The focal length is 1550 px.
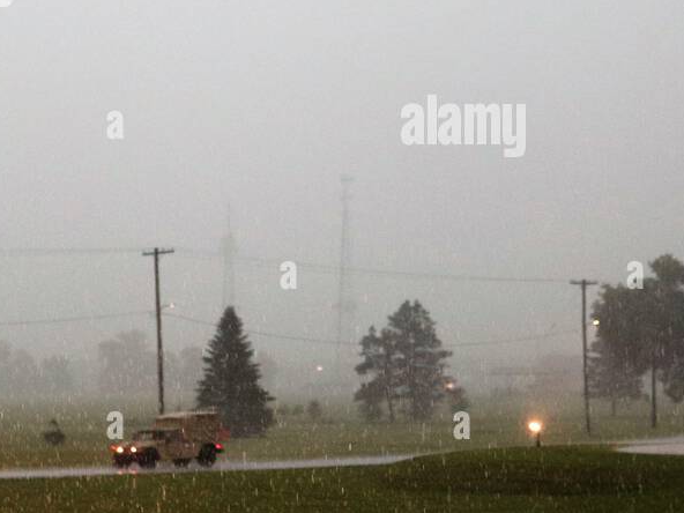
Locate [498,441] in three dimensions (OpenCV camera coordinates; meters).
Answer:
(7.55, 8.92, 74.98)

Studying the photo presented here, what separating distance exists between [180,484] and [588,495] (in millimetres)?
10698

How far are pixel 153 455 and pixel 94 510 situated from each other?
1663cm

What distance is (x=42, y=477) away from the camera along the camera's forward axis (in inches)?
1568

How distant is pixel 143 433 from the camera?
47.1 meters

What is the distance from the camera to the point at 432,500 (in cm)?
2936

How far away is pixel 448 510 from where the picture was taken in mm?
27343

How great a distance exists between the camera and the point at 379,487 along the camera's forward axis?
33.0m

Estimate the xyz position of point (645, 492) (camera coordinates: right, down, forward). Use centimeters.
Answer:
(556, 434, 2841)

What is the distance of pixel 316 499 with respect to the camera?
3033 centimetres

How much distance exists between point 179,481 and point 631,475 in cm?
1160

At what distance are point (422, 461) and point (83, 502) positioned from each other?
26.4ft

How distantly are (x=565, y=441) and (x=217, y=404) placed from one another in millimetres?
17998

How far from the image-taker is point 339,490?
32597mm

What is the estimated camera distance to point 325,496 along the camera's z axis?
31.1m

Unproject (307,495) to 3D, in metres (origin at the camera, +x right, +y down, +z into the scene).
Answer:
(-0.66, 4.77, 31.58)

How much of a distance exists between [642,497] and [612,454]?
5.69 metres

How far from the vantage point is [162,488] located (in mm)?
34507
